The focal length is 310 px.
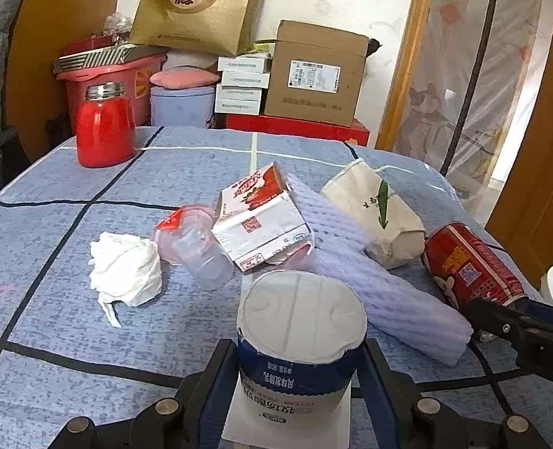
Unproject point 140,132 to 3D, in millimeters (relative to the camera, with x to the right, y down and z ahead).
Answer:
(-217, -151, 452)

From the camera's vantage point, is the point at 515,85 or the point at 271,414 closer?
the point at 271,414

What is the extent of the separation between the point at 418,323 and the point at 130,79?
2.630 feet

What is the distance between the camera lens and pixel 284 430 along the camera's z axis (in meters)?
0.111

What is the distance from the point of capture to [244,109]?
782 mm

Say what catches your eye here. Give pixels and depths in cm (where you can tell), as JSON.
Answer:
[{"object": "upturned yogurt cup", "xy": [300, 346], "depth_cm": 9.5}, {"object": "blue checked counter", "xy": [24, 366]}]

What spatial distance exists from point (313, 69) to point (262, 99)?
0.155 meters

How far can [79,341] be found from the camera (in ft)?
0.465

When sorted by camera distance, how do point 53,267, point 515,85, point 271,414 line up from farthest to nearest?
point 515,85 > point 53,267 > point 271,414

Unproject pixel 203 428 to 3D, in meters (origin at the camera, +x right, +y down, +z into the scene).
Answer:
(-0.020, 0.052, 0.067)

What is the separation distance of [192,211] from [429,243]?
0.584 ft

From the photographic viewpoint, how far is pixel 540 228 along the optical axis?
94.6 centimetres

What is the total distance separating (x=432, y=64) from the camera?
1059 mm

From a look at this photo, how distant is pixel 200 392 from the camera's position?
0.258 feet

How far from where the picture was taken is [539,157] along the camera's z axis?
1.022 meters

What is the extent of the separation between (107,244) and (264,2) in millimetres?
925

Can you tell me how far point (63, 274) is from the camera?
7.20 inches

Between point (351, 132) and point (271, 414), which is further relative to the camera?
point (351, 132)
